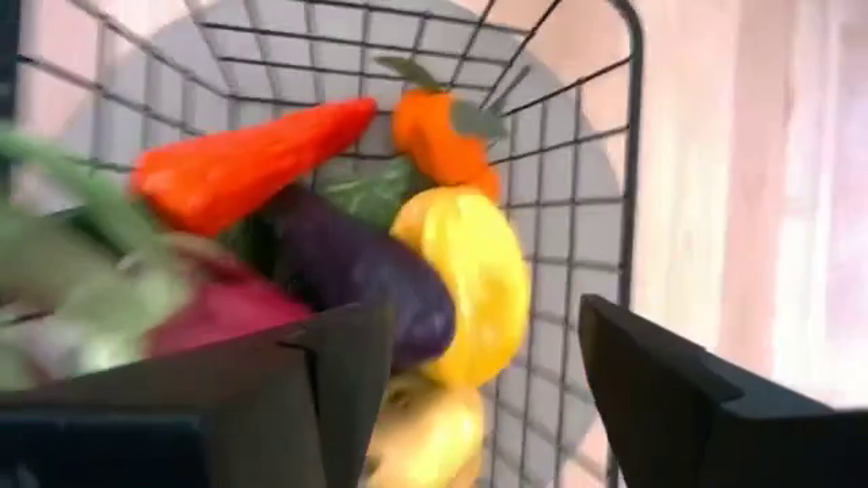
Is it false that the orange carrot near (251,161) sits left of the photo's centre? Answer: No.
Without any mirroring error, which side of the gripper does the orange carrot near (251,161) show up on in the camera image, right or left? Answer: Left.
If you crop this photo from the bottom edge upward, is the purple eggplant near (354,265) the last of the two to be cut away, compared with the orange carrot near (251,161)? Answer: No.
